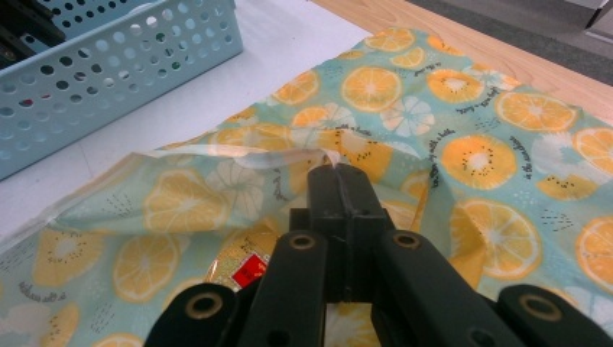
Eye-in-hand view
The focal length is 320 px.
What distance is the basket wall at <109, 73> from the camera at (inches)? Approximately 10.6 in.
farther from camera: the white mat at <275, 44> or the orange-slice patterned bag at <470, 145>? The white mat.
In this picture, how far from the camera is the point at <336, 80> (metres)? Approximately 0.284 m.
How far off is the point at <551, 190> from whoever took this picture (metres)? Approximately 0.200 m.
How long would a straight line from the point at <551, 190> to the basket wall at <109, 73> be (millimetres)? Approximately 348 mm.
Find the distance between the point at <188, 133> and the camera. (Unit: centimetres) Approximately 28.2 cm.
